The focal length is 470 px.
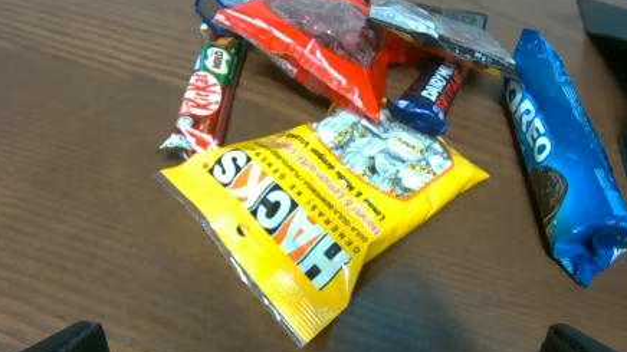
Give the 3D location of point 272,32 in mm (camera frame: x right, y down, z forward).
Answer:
(-24, -85, 278)

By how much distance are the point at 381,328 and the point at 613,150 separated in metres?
0.243

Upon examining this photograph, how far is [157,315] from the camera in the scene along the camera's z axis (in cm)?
21.7

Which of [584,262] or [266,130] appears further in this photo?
[266,130]

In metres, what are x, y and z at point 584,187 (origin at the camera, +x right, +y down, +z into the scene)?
(0.150, 0.006, 0.255)

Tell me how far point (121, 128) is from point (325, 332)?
17.6 cm

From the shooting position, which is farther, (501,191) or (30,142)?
(501,191)

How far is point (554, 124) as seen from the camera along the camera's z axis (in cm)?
28.8

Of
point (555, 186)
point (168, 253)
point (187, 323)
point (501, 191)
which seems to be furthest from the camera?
point (501, 191)

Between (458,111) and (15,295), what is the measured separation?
0.976ft

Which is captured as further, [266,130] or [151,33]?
[151,33]

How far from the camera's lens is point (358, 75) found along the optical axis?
0.926 ft

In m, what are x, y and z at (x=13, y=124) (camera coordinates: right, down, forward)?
(-0.179, -0.031, 0.280)

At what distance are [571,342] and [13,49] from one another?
37.0cm

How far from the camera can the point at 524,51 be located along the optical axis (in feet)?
1.111

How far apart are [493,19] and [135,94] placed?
0.339 m

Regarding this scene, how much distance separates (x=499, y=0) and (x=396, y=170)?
0.321 m

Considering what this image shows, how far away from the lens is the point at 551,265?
10.50 inches

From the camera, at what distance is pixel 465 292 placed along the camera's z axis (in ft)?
0.812

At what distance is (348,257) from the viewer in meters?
0.220

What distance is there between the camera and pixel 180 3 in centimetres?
39.0

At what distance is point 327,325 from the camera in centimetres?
22.5

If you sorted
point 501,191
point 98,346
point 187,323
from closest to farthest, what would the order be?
point 98,346
point 187,323
point 501,191
